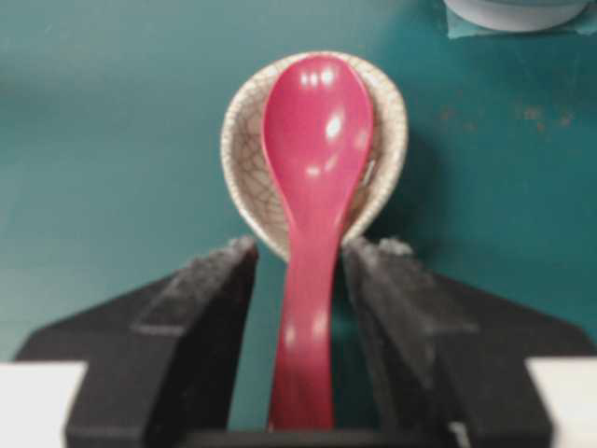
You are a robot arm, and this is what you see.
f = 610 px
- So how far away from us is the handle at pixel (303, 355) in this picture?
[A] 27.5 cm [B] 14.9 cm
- B
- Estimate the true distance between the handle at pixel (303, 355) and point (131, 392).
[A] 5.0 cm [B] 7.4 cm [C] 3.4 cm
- B
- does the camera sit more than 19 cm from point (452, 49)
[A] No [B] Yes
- B
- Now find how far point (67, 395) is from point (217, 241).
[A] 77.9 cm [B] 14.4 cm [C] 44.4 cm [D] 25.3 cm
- B
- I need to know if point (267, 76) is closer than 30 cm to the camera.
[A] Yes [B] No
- A
